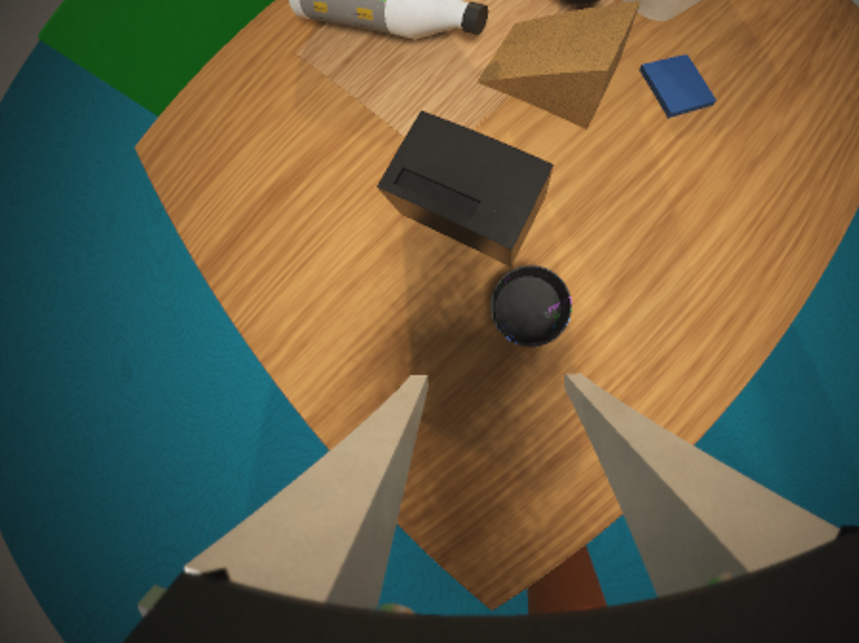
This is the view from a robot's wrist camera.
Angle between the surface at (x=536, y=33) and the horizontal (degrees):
40
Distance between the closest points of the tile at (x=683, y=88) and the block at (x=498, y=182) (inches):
6
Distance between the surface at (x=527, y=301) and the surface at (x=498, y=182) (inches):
4
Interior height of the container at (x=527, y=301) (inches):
2
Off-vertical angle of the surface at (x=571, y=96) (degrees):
0
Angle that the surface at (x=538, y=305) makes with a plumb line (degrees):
90
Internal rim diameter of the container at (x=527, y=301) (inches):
2
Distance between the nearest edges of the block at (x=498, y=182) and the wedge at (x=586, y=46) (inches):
3
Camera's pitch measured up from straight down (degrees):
11
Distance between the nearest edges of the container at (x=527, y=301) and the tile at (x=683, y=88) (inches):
7
